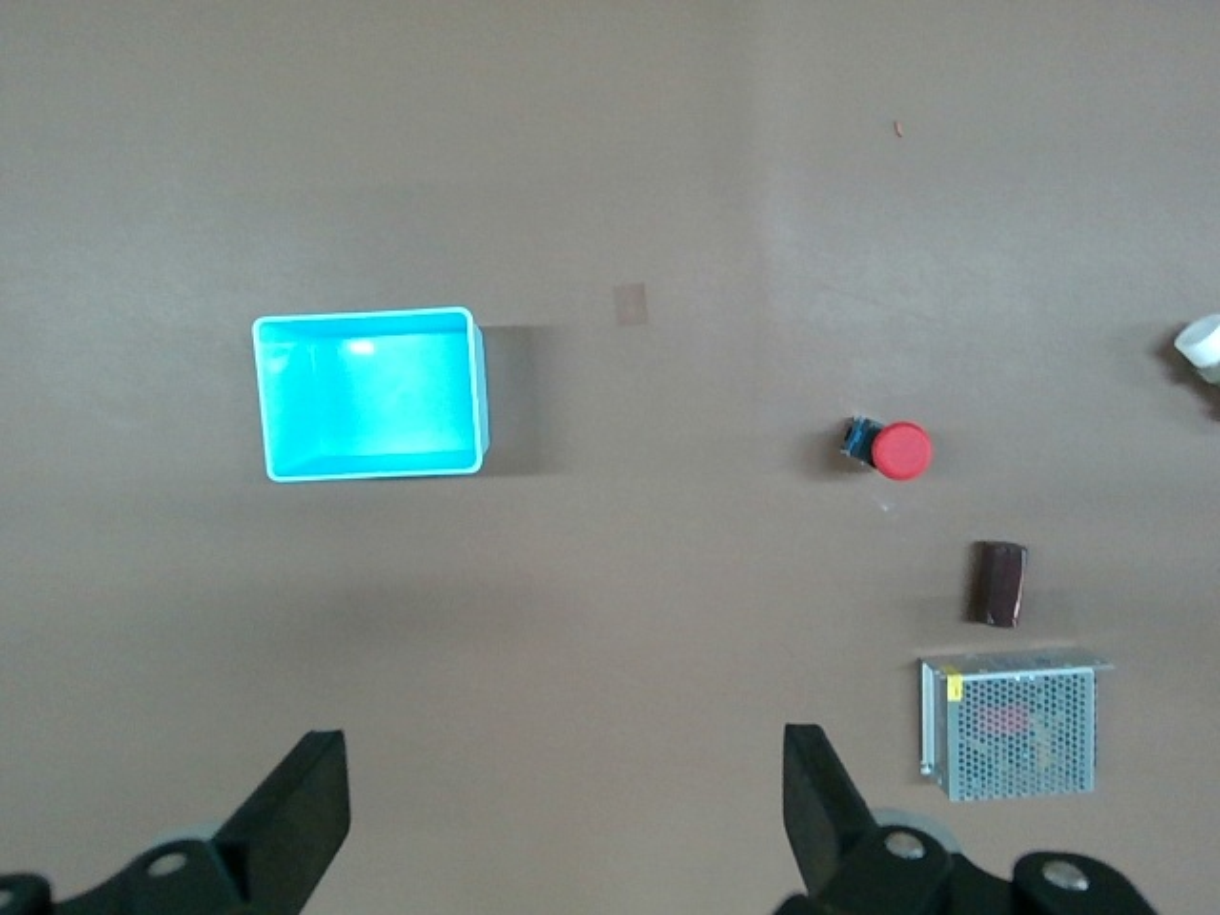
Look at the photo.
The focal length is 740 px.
Measured across, the red button comes to 39mm.
Out of the red button and the blue bin, closest to the camera is the red button.
